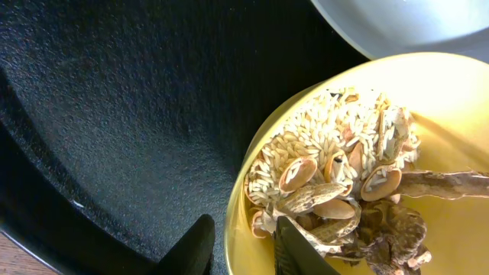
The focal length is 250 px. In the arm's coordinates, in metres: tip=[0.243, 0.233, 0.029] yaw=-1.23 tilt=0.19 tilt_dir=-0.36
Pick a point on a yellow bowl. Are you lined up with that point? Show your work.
Yellow bowl: at (451, 100)
Where the gripper would land: (238, 212)
Gap right in the image ≈ 0.080 m
Gap up in the image ≈ 0.047 m
Image right, in the arm's axes = (cos(yaw), sin(yaw)) = (cos(-1.23), sin(-1.23)) = (0.334, -0.942)
Image up, in the arm's axes = (-sin(yaw), cos(yaw)) = (0.942, 0.334)
Move = gap right × image right + gap up × image up = 0.080 × (0.334, -0.942) + 0.047 × (0.942, 0.334) = (0.071, -0.060) m
Target = tip + move = (0.243, 0.233) + (0.071, -0.060) = (0.314, 0.173) m
Distance to move = √(0.071² + (-0.060)²) = 0.093 m
Lined up (within 0.02 m)? 0.093 ≥ 0.02, so no
